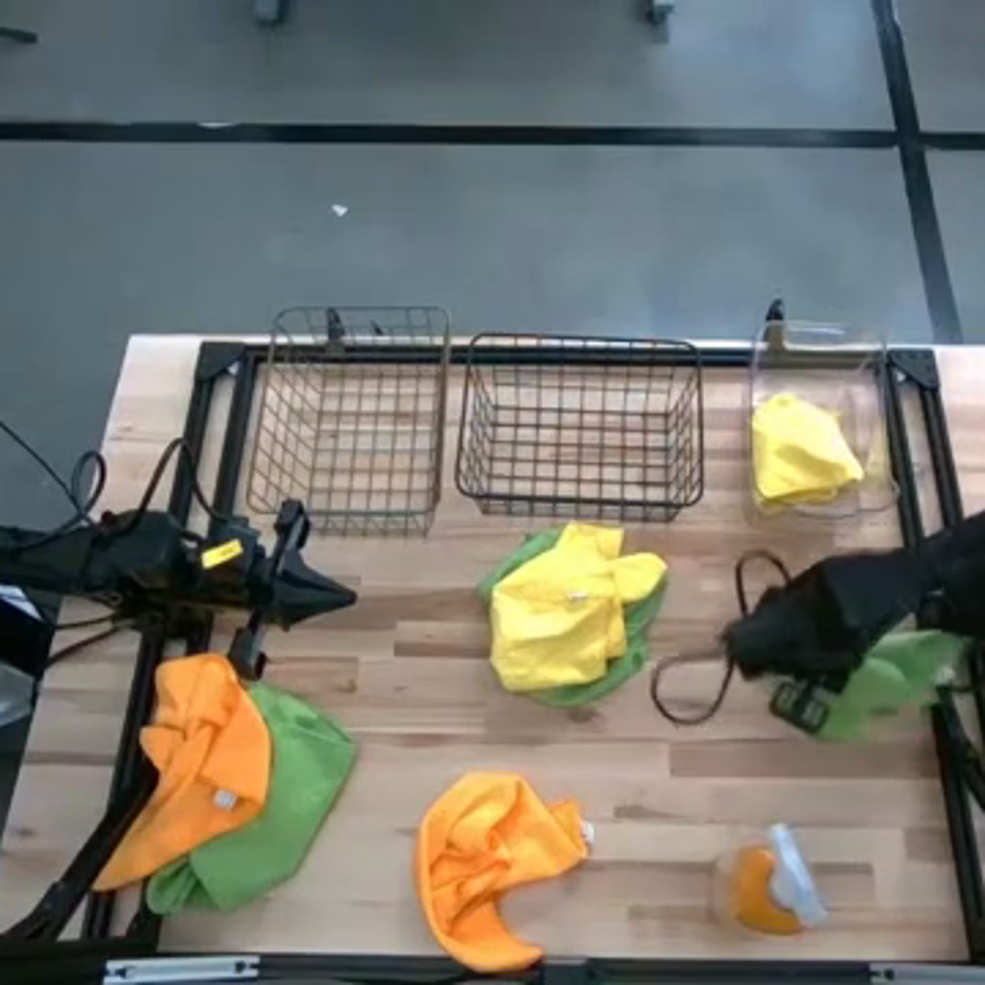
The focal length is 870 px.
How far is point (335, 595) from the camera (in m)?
0.861
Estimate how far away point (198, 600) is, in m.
0.854
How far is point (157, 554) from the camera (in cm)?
78.0
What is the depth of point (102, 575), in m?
0.848
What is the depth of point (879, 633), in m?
0.730
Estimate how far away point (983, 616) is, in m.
0.881
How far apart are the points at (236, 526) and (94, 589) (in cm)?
15.9
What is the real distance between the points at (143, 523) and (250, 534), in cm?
9.3
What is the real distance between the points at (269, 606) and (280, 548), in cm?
6.7
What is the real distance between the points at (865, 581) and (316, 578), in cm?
51.4
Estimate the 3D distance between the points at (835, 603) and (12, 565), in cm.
78.7
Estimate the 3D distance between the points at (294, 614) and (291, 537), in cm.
8.1
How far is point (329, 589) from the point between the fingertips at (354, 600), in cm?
2.6
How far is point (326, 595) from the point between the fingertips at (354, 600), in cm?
2.7
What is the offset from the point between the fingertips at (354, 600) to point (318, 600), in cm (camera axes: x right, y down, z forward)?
-3.2, -0.2, -1.3
